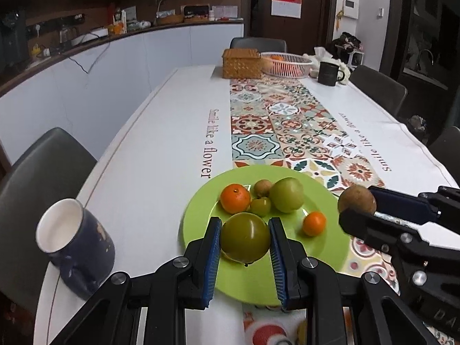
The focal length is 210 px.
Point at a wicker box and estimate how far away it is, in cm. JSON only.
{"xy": [240, 63], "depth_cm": 76.0}
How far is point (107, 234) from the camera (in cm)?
22.7
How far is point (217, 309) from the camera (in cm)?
19.3
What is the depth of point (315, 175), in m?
0.365
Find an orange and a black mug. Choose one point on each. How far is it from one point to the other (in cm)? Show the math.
Orange: at (234, 199), depth ≈ 27.3 cm
Black mug: at (77, 244), depth ≈ 15.6 cm
Gap across the image ≈ 16.5 cm
Depth gap = 27.3 - 15.6 = 11.7 cm
Distance = √(gap across the image² + depth gap²) = √(16.5² + 11.7²) = 20.2 cm
